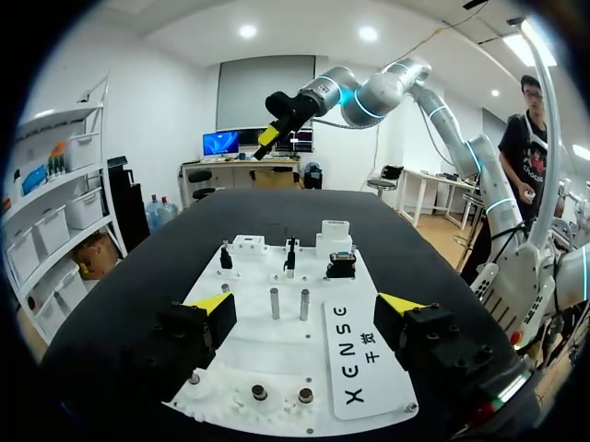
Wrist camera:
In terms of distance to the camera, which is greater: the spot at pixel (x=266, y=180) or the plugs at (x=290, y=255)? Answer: spot at pixel (x=266, y=180)
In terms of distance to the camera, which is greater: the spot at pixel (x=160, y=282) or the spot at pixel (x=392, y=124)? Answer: spot at pixel (x=392, y=124)
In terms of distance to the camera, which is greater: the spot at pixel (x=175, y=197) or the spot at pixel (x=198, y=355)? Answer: spot at pixel (x=175, y=197)
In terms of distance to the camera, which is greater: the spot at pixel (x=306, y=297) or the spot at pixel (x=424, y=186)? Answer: spot at pixel (x=424, y=186)
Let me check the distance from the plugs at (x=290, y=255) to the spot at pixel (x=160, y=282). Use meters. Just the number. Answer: 0.212
